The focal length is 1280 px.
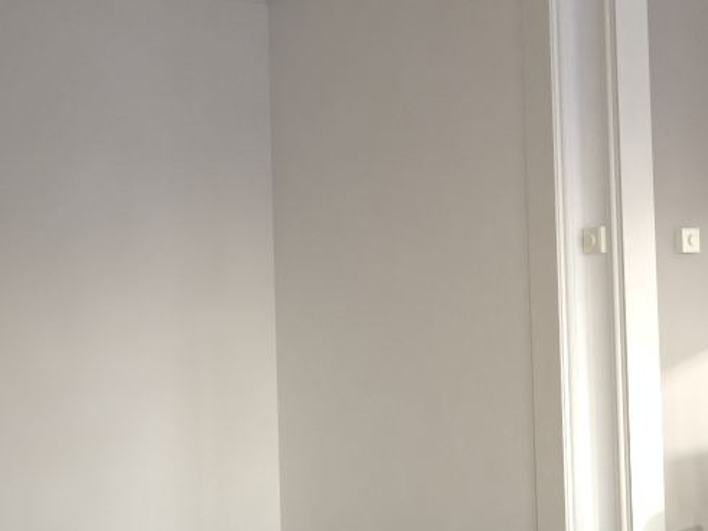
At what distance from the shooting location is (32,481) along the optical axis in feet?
17.2

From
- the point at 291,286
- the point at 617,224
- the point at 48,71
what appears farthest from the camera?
the point at 291,286

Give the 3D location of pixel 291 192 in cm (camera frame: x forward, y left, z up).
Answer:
(570, 27, 32)

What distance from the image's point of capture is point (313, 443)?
5565 millimetres

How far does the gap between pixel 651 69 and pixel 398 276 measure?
49.7 inches

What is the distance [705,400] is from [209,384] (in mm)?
2216

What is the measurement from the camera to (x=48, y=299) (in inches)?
209

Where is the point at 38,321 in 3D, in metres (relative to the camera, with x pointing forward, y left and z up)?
(5.28, 1.28, -0.23)

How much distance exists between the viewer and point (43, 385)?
5283mm

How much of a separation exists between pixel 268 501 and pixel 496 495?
161 cm

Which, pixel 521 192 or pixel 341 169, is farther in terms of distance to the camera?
pixel 341 169

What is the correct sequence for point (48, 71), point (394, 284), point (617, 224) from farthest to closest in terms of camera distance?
point (48, 71), point (394, 284), point (617, 224)

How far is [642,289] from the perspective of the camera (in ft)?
13.6

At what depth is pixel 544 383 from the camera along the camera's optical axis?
4232mm

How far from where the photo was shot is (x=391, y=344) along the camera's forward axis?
16.5 ft

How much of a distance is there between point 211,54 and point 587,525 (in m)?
2.75

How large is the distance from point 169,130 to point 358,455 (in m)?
1.63

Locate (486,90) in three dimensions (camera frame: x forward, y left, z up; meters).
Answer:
(4.49, -0.47, 0.62)

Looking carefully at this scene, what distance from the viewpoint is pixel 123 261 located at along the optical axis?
5.48 m

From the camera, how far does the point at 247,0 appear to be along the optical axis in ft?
19.1

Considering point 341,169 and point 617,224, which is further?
point 341,169

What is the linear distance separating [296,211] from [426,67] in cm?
113

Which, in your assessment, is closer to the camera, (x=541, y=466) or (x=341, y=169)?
(x=541, y=466)
